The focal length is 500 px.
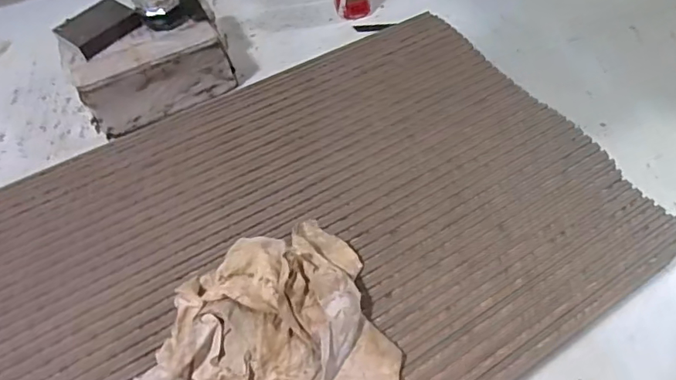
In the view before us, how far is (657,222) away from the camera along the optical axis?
54.0 centimetres

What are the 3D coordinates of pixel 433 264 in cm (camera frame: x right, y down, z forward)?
(10.7, 8.2, 54.5)

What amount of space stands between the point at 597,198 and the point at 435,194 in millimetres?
194

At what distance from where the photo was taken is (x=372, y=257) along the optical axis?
0.56 meters

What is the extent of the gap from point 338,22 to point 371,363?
633 millimetres

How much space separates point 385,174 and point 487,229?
5.60 inches

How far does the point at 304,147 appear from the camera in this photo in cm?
65.2

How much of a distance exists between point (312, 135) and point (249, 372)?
31.2cm

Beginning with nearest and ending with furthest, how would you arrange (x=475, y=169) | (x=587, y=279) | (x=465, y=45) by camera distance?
(x=587, y=279) → (x=475, y=169) → (x=465, y=45)

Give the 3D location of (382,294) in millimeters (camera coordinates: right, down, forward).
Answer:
(48, 110, 530)

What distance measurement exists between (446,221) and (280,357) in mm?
238

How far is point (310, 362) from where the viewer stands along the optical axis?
464 mm

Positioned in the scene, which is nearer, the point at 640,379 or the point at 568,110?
the point at 640,379

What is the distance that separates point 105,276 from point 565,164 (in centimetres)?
55.1

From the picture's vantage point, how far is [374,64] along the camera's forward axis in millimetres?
731

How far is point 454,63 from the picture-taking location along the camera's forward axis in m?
0.72

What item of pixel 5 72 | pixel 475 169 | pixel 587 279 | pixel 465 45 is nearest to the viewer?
pixel 587 279

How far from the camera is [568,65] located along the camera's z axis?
2.607 feet

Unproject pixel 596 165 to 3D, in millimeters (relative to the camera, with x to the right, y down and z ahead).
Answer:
(322, -30, 589)

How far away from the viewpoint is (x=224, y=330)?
467mm

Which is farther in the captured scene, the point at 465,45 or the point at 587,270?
the point at 465,45

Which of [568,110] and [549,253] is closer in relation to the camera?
[549,253]

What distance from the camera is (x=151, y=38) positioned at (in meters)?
0.75
